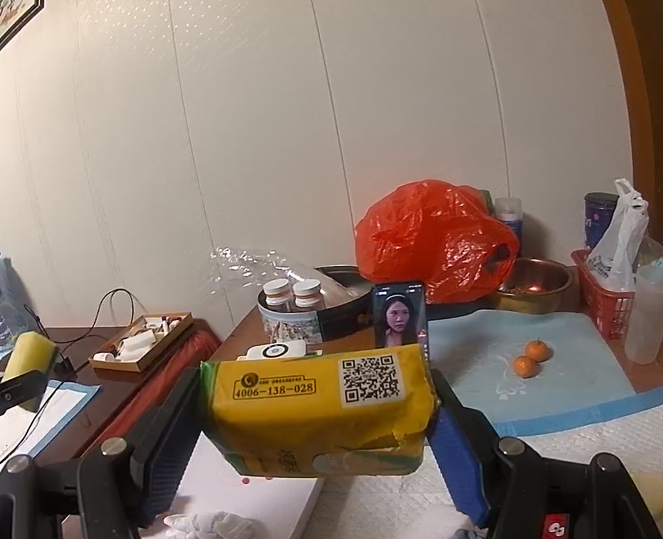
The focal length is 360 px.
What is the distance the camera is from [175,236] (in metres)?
0.983

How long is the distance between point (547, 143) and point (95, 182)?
4.280ft

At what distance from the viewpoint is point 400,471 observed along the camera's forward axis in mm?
105

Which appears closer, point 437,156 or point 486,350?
point 486,350

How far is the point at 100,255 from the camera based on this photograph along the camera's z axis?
41.73 inches

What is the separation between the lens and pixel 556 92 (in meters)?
0.674

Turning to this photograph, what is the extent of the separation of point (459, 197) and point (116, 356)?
0.924 metres

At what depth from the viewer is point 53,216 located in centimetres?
104.9

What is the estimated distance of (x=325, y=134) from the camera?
819 millimetres

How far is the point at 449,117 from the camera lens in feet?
2.477

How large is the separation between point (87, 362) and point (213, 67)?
904 millimetres

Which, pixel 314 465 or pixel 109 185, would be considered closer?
pixel 314 465

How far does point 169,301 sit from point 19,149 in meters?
0.931

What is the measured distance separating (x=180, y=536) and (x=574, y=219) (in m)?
0.997

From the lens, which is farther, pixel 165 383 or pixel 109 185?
pixel 109 185

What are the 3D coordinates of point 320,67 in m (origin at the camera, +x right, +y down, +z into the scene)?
(-0.021, -0.477, 0.765)

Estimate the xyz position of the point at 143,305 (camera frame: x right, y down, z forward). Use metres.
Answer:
(-0.626, 0.117, 1.092)

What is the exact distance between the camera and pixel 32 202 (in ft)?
3.437

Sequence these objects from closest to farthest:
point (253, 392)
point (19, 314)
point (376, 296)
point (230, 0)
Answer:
point (253, 392)
point (376, 296)
point (230, 0)
point (19, 314)

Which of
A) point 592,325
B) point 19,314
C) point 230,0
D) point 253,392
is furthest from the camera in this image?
point 19,314

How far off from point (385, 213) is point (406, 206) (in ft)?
0.203

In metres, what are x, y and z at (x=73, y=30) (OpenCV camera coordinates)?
(-0.861, -0.828, 0.791)

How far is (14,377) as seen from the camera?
0.174 metres
